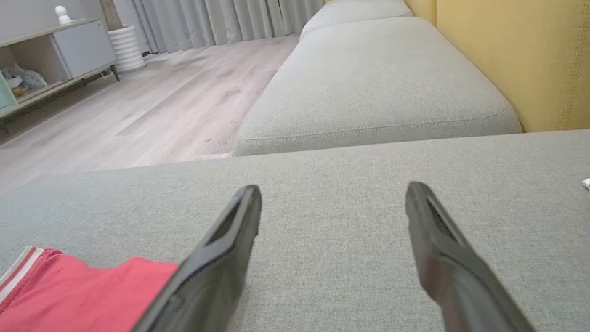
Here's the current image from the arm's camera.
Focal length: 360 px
the spot at pixel column 471, row 1 range from camera	93.5 centimetres.
distance camera to the yellow backrest near column 588, row 7	45.5 centimetres.
the spot at pixel column 174, row 164 vs the spot at pixel column 312, row 42 nearer	The spot at pixel column 174, row 164.
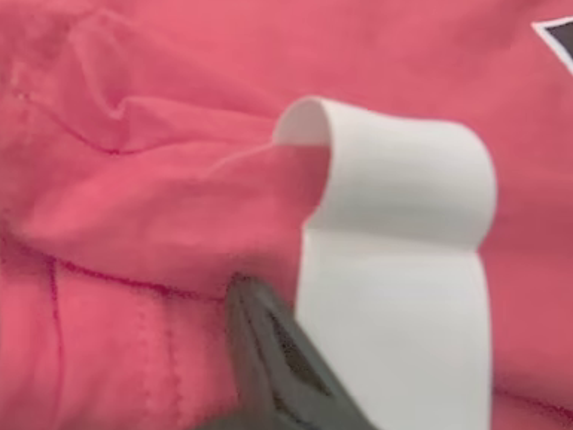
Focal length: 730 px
the white fabric tag near column 395, row 277 range from camera	11.0 centimetres.
distance camera to the spot at pixel column 81, row 317	9.9 centimetres.
the spot at pixel column 366, row 179 vs the spot at pixel column 511, row 30 nearer	The spot at pixel column 366, row 179.
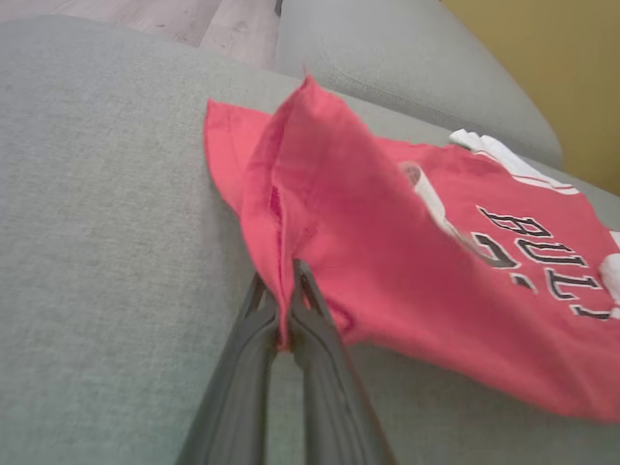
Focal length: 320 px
the spot at pixel column 518, row 98 range from camera	69.2 centimetres.
distance camera to the spot at pixel column 227, row 123	23.7 centimetres.
the yellow wall near column 593, row 77 vs the spot at pixel column 125, row 159 nearer	The spot at pixel column 125, row 159.
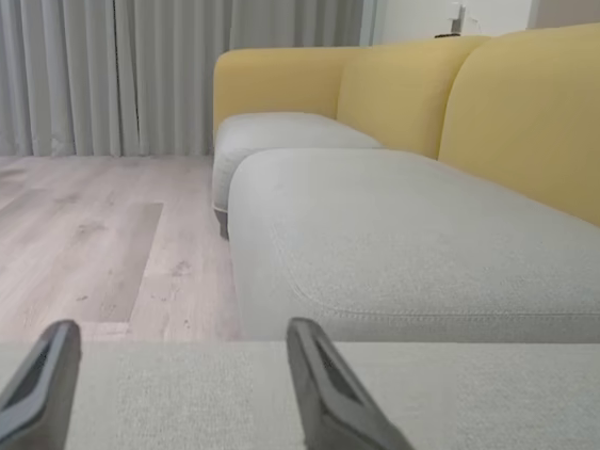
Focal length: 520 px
the spot at pixel column 22, row 271 range from camera	145.0 centimetres.
distance camera to the spot at pixel column 312, row 78	286.0 centimetres.
the spot at pixel column 502, row 243 vs the spot at pixel column 499, row 431 nearer	The spot at pixel column 499, row 431.
